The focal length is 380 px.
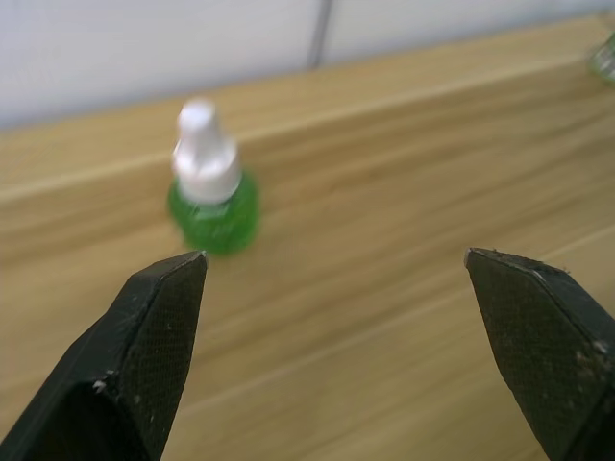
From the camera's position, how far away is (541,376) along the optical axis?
0.228ft

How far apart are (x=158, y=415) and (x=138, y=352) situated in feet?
0.046

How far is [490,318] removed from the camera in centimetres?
9.0

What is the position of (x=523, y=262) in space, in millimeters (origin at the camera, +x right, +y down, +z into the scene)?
(48, 7, 83)

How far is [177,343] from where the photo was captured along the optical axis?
0.078 meters

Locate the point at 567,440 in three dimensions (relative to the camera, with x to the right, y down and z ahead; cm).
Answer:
(4.4, 3.6, 6.4)

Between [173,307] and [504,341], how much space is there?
71mm

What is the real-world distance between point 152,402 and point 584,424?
7.2 centimetres

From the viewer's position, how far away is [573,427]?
0.205 feet

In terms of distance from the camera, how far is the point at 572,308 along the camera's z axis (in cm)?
6.6

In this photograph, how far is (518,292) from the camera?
7.8 centimetres

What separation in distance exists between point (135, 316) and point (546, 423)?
7.6 cm

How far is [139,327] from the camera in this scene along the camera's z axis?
64 millimetres

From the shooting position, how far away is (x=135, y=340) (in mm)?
62

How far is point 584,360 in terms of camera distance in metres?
0.060

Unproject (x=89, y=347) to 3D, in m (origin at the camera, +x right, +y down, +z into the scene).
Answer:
(-0.035, 0.019, 0.060)

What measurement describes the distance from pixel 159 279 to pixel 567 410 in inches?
2.99
